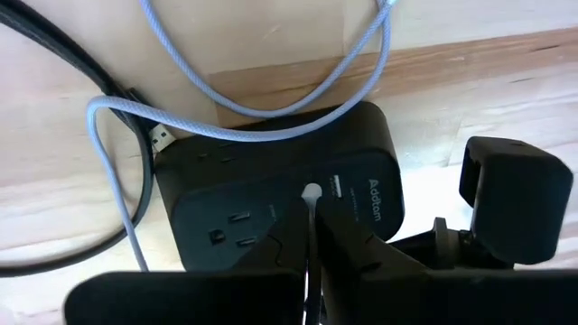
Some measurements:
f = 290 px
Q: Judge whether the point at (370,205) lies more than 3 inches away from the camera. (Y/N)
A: Y
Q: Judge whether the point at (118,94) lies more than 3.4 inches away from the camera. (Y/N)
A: Y
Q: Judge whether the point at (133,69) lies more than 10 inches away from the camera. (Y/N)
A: N
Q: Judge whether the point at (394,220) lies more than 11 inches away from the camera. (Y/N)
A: N
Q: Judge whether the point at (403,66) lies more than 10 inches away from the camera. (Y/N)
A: N
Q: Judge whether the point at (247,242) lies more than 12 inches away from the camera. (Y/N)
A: N
